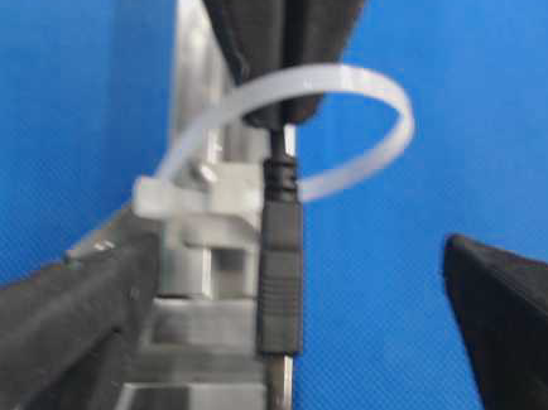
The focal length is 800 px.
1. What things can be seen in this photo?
Dark gripper parts, a black cylindrical piece, a curved whitish tube, silver metal parts, a blue surface
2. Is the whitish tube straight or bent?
Bent into a curve
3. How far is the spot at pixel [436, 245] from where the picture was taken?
8.2 inches
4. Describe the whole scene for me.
A dark tool reaches down from the top towards a slim black piece, with a translucent white tube curving around it. Silver metal parts sit behind and below, over a blue background. Dark, blurry shapes show at the lower left and right edges.
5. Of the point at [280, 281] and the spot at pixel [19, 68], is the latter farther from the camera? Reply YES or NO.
YES
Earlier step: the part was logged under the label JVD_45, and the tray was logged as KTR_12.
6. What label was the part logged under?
The part was logged under the label JVD_45.
